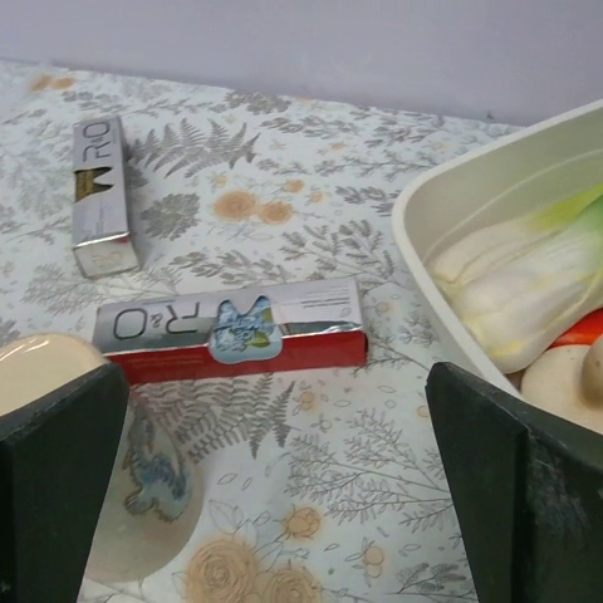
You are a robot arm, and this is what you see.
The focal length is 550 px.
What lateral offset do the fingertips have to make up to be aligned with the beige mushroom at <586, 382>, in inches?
6.6 to the right
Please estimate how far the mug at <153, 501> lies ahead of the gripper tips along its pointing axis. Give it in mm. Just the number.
21
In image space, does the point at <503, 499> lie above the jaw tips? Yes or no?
no
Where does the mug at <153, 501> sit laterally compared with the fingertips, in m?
0.064 to the left
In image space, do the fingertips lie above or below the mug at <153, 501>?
above
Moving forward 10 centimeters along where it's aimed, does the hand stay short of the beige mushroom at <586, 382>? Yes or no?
no
